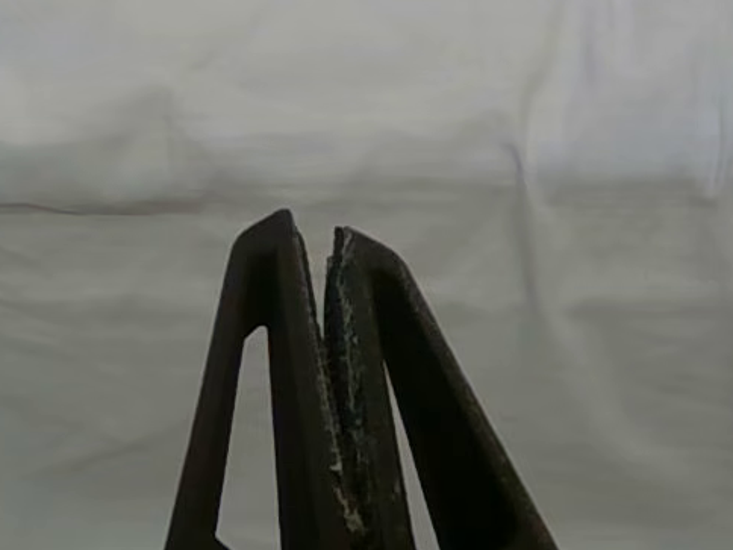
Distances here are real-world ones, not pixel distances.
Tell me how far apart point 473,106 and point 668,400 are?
5.87 inches

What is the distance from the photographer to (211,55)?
1.127ft

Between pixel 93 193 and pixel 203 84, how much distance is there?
0.178 ft

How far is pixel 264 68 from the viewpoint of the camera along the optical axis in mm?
344

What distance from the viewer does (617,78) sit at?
359 mm

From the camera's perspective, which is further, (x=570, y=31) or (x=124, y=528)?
(x=124, y=528)

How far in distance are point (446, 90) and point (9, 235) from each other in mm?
163

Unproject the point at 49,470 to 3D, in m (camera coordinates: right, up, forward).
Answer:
(-0.133, -0.082, 0.394)

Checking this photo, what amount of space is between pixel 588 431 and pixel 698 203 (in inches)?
4.03

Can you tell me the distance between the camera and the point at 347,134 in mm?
339

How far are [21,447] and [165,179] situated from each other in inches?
5.36

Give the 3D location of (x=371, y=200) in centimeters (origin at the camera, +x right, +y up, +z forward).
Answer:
(0.1, 2.6, 34.4)

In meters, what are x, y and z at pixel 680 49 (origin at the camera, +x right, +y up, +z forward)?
(0.111, 0.081, 0.369)

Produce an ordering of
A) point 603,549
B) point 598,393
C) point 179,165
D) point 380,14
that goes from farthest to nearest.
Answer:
1. point 603,549
2. point 598,393
3. point 380,14
4. point 179,165

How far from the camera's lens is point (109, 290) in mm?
353

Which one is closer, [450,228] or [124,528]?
[450,228]

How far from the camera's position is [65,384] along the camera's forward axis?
14.64 inches

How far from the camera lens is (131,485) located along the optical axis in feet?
1.32

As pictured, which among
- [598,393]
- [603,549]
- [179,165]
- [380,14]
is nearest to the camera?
[179,165]

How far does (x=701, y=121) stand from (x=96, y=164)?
21.2 cm

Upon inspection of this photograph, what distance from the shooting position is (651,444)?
0.42 metres

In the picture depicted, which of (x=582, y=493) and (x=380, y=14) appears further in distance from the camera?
(x=582, y=493)

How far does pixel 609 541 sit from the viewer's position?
0.45m
